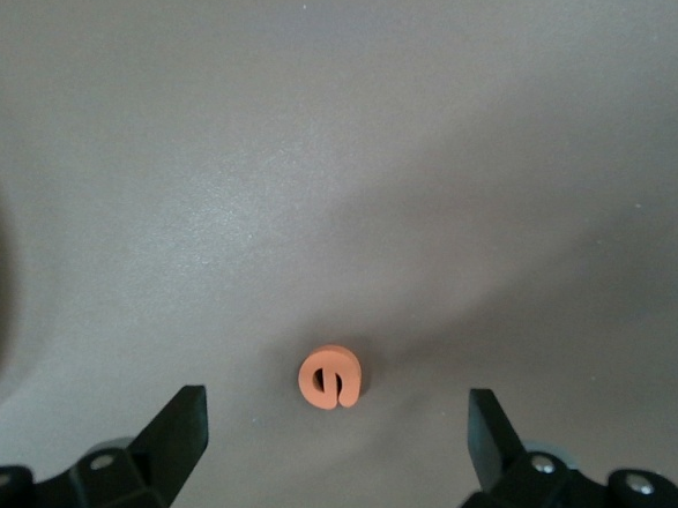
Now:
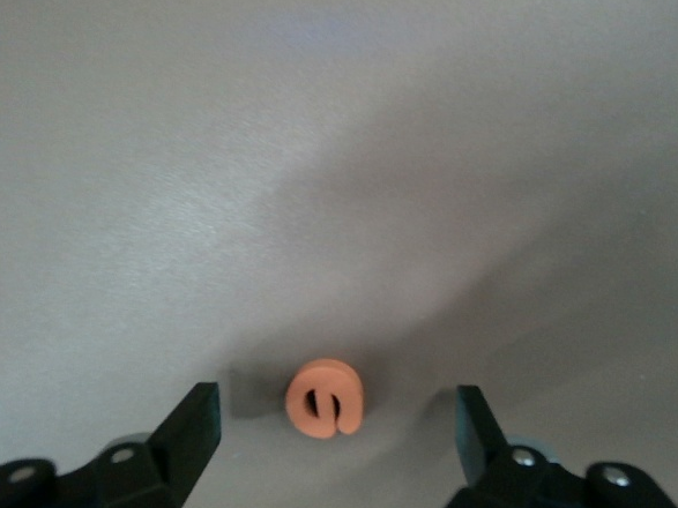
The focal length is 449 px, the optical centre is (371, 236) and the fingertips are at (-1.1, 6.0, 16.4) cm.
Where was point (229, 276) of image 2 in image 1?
[259, 273]
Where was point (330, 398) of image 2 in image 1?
[334, 377]
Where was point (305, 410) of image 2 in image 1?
[313, 385]
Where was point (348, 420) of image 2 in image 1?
[347, 396]
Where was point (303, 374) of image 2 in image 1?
[314, 356]
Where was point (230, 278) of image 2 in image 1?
[259, 275]
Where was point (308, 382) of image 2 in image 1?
[318, 363]
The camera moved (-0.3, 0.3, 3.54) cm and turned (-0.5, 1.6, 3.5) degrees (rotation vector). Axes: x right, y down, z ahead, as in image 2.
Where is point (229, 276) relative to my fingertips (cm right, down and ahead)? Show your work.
In image 1: (259, 273)
Lens distortion: small
Without the rotation = (259, 273) rotated by (0.5, -1.6, -3.5) degrees = (248, 277)
Parallax in x = 248 - 229 = 19 px
Pixels from centre = 248 - 371 = -123 px
Depth = (focal length × move right - pixels from centre × move ahead) / parallax = (449 × (-0.3) - (-123) × 3.54) / 19 = (-134.7 - (-435.42)) / 19 = 300.72 / 19 = 15.8 cm
Right of the camera = (x - centre x) × depth / focal length = (229 - 371) × 15.8 / 449 = -5.0 cm
Down from the camera = (y - centre y) × depth / focal length = (276 - 236) × 15.8 / 449 = 1.4 cm
From the fingertips = (right, down, depth) - fingertips = (-5.0, 1.4, 15.8) - (-1.1, 6.0, 16.4) = (-3.9, -4.6, -0.6) cm
If I closed now, would that point be between the fingertips? no
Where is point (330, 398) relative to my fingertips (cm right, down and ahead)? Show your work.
In image 1: (334, 377)
Lens distortion: small
Without the rotation = (334, 377) rotated by (0.5, -1.6, -3.5) degrees = (330, 375)
Parallax in y = 375 - 398 = -23 px
Pixels from centre = 375 - 236 = 139 px
Depth = (focal length × move down - pixels from centre × move ahead) / parallax = (449 × 0.3 - 139 × 3.54) / (-23) = (134.7 - 492.06) / (-23) = -357.36 / (-23) = 15.5 cm
Right of the camera = (x - centre x) × depth / focal length = (330 - 371) × 15.5 / 449 = -1.4 cm
Down from the camera = (y - centre y) × depth / focal length = (398 - 236) × 15.5 / 449 = 5.6 cm
From the fingertips = (right, down, depth) - fingertips = (-1.4, 5.6, 15.5) - (-1.1, 6.0, 16.4) = (-0.3, -0.4, -0.9) cm
If I closed now, would that point be between the fingertips? yes
